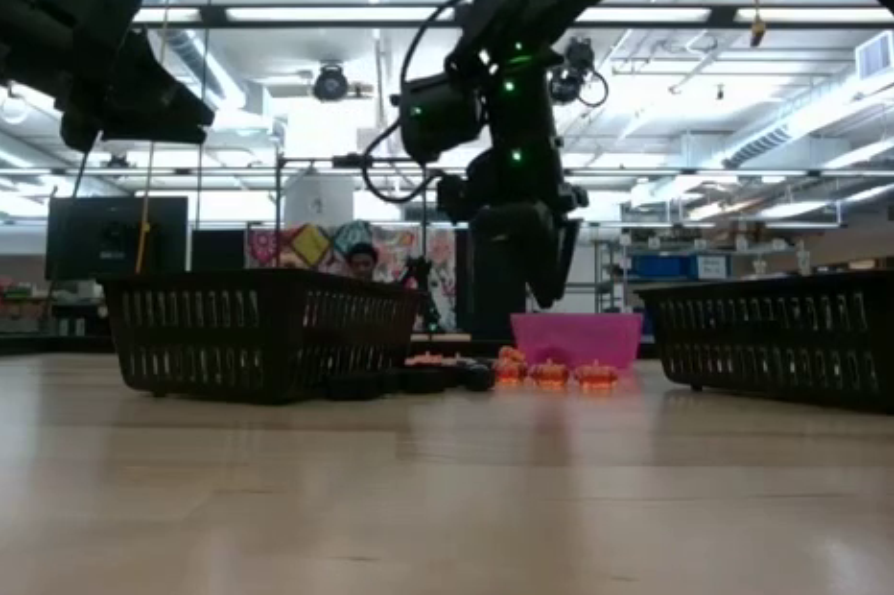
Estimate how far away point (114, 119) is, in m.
0.48
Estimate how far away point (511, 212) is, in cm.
47.3
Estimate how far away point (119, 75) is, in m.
0.43
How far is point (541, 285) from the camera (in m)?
0.54
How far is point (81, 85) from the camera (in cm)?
47.6
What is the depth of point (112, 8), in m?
0.38
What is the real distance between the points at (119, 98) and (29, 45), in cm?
6.7
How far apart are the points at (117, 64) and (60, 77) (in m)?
0.04
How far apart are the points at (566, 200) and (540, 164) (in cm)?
11.5
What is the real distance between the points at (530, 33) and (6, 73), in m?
0.40
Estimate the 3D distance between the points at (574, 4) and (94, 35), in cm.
38.1
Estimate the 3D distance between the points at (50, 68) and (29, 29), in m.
0.03
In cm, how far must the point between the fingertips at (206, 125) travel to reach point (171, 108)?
4.3
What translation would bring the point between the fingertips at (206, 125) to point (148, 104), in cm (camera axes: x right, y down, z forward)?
-2.5, -0.3, -5.4
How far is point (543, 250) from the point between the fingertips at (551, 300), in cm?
6.0
